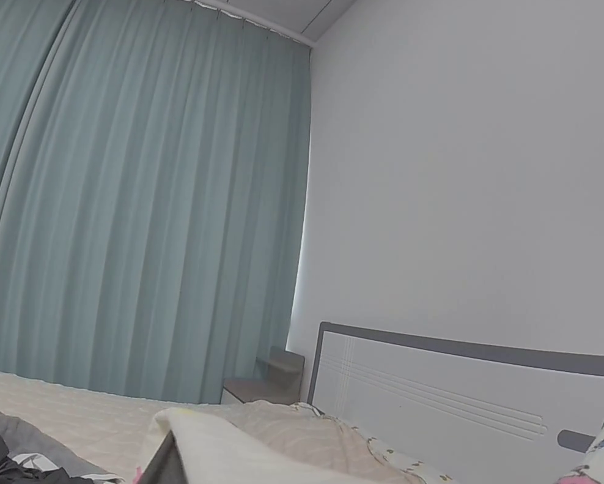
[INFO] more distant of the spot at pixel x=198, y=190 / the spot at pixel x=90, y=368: The spot at pixel x=198, y=190
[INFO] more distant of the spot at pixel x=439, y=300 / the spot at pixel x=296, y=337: The spot at pixel x=296, y=337
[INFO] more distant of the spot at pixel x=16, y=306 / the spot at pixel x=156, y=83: The spot at pixel x=156, y=83
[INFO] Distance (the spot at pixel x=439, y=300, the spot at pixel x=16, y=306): 5.9 ft
